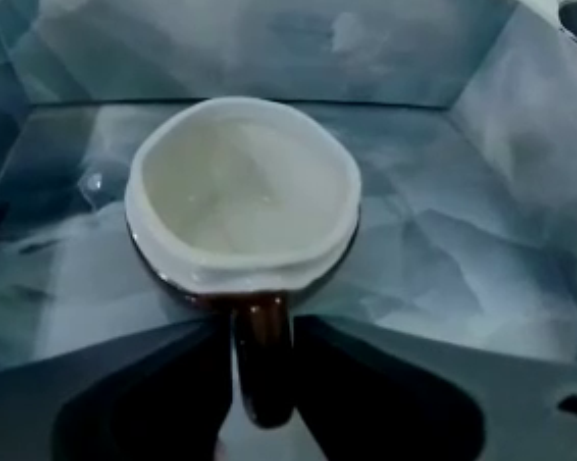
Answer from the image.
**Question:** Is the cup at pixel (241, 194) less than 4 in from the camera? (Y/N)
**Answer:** N

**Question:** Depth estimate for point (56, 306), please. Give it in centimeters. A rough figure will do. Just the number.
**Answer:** 13

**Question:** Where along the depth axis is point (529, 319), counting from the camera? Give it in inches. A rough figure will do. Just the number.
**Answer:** 7

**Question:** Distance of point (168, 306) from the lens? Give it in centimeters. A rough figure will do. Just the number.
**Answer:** 15

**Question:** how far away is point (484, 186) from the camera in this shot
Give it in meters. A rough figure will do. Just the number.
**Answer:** 0.24

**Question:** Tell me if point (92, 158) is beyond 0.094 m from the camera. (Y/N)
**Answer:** Y

